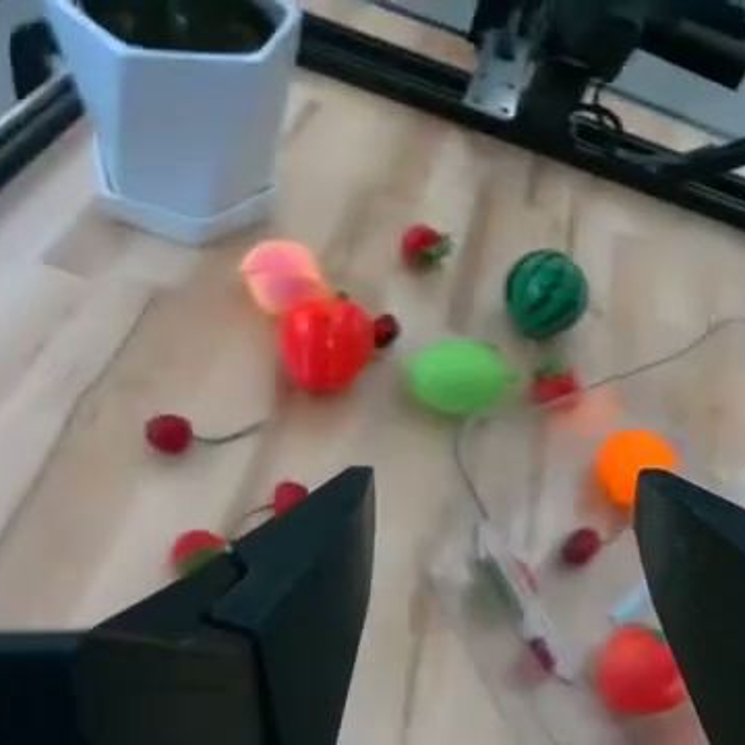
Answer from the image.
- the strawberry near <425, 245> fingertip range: 16.4 in.
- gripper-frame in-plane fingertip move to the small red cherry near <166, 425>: 6.4 in to the left, 3.6 in down.
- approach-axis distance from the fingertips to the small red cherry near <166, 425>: 9.2 in.
